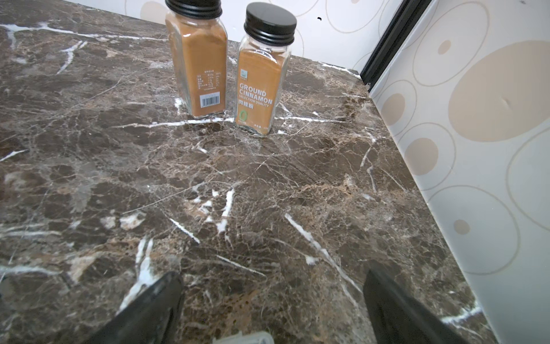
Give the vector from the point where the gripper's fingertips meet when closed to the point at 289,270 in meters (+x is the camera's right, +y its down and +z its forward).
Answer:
(0.012, 0.024, 0.060)

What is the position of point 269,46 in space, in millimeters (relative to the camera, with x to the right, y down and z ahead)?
(-4, -93, 155)

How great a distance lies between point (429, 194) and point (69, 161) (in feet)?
1.41

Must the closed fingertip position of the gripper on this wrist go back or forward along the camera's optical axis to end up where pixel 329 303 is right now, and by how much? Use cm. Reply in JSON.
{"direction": "forward", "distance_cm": 5.3}

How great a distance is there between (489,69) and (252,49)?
29.8 centimetres

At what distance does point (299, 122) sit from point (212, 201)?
0.15 m

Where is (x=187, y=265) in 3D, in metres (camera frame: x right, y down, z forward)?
(-0.063, 0.064, 0.140)

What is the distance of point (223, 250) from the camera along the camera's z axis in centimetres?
15.1

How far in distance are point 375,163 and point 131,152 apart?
0.893 feet

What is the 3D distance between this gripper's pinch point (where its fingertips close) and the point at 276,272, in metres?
0.06

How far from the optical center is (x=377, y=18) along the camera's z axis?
36.2 cm

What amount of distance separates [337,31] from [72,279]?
18.87 inches

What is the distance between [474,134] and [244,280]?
321 mm

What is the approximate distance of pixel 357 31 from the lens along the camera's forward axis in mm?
377

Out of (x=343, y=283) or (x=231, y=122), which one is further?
(x=231, y=122)

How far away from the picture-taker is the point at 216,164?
192mm

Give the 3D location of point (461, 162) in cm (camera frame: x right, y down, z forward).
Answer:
(25.2, -1.1, 25.8)

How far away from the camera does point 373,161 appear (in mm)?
249

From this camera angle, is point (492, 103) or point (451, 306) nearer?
point (451, 306)

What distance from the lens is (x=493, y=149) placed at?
22.7 cm

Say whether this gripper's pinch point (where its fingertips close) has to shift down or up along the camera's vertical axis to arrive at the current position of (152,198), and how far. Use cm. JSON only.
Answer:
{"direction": "up", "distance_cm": 3.0}

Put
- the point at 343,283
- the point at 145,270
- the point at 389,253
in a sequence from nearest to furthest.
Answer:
the point at 145,270, the point at 343,283, the point at 389,253

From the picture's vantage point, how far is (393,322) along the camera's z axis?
0.246 feet

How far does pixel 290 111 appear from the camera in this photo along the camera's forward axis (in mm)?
266

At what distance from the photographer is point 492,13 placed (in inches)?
9.48

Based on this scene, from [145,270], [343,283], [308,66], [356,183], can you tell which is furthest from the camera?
[308,66]

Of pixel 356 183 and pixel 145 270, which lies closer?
pixel 145 270
